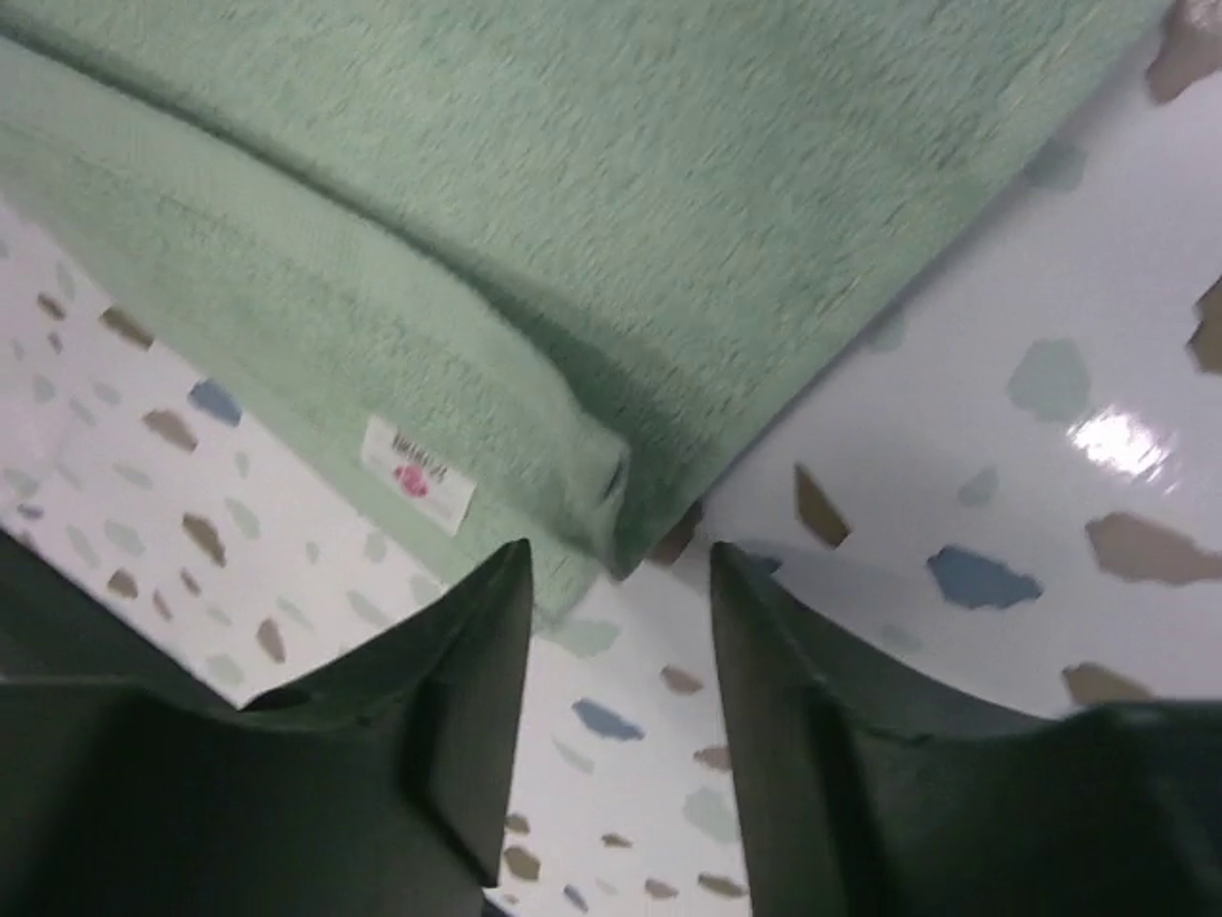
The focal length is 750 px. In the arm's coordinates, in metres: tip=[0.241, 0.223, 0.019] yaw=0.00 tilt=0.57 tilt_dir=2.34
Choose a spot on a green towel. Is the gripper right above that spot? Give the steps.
Green towel: at (558, 237)
Where the gripper would land: (639, 535)
Gap right in the picture: about -0.016 m
Gap up in the picture: about 0.060 m
Picture right, in the arm's axes = (cos(yaw), sin(yaw)) = (cos(0.00), sin(0.00)) = (1.000, 0.000)
Picture up, in the arm's axes = (-sin(yaw), cos(yaw)) = (0.000, 1.000)
Move = gap right * picture right + gap up * picture up = -0.016 * (1.000, 0.000) + 0.060 * (0.000, 1.000) = (-0.016, 0.060) m
Goal = tip + move = (0.241, 0.223) + (-0.016, 0.060) = (0.225, 0.283) m
Distance to move = sqrt((-0.016)^2 + 0.060^2) = 0.062 m
Lined up (within 0.02 m)? 0.062 >= 0.02, so no
